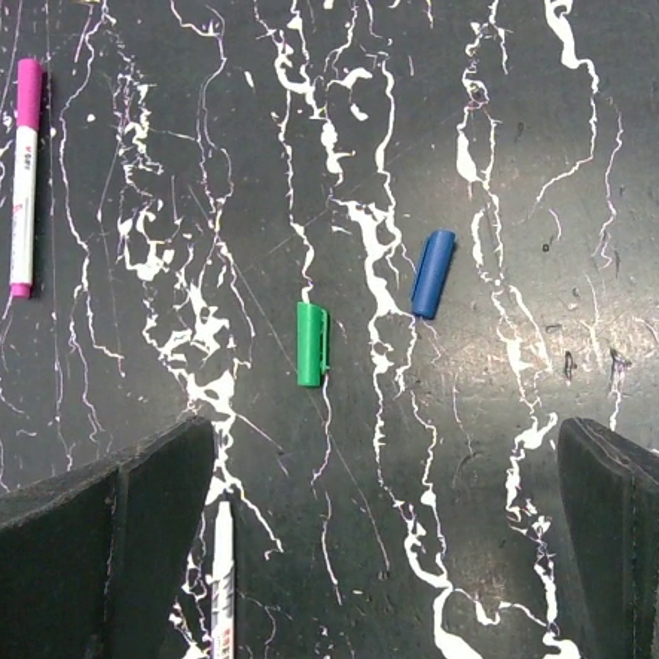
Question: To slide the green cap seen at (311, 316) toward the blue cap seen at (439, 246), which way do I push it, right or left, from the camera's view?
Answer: Right.

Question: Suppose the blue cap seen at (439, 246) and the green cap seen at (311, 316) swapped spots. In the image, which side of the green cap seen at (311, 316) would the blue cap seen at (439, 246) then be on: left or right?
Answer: Left.

